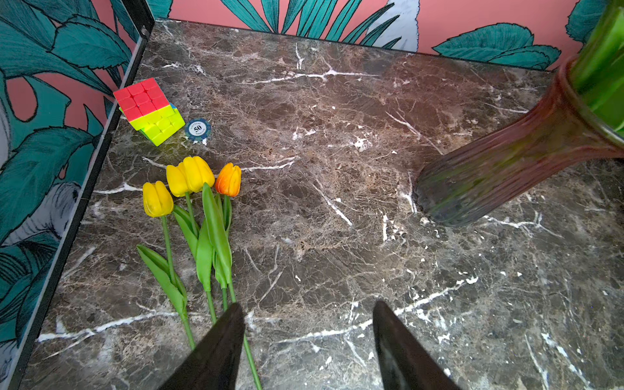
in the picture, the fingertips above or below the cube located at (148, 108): below
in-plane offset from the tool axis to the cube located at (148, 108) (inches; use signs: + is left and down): [8.4, -1.8]
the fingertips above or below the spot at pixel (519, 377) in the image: above
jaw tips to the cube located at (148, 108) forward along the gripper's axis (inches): 9.8
